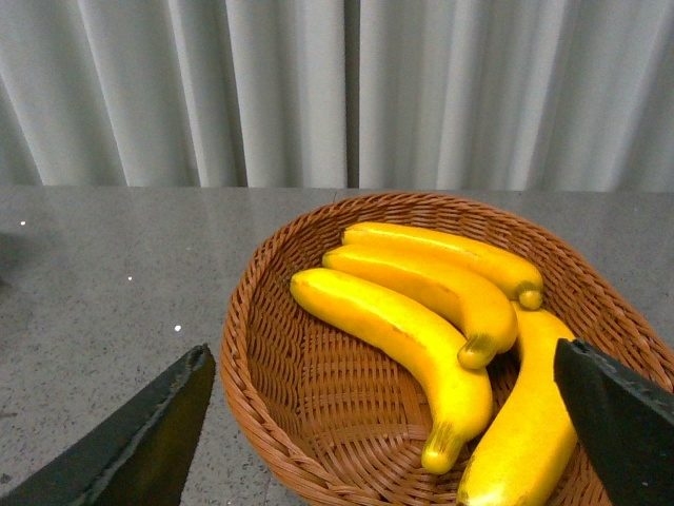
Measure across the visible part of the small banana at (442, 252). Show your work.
Actual size ≈ 17.0 cm
Endpoints: (358, 223), (542, 288)
Apparent size = √((542 - 358)² + (288 - 223)²) = 195 px
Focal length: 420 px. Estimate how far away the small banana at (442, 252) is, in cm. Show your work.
Depth = focal length × actual size / apparent size = 420 × 17.0 / 195 = 36.6 cm
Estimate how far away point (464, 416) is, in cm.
22.2
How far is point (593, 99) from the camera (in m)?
0.581
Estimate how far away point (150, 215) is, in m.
0.559
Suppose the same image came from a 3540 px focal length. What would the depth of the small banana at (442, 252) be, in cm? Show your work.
Depth = focal length × actual size / apparent size = 3540 × 17.0 / 195 = 308.6 cm
